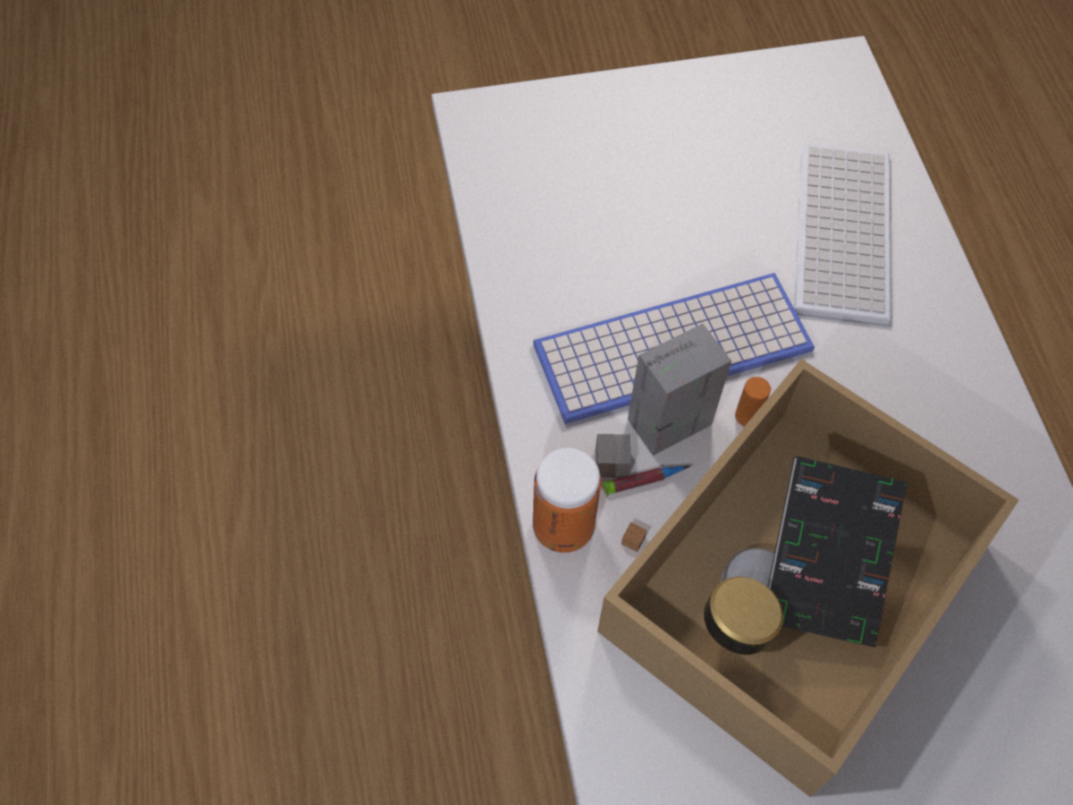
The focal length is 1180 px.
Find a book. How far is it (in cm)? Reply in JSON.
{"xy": [836, 550], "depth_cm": 137.5}
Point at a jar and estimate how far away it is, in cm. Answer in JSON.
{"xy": [565, 500], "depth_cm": 132.4}
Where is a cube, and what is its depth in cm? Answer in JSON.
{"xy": [613, 454], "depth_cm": 146.9}
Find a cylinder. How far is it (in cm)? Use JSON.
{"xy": [752, 399], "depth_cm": 147.6}
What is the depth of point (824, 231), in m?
1.677
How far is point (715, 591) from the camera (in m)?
1.328
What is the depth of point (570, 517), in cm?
134.8
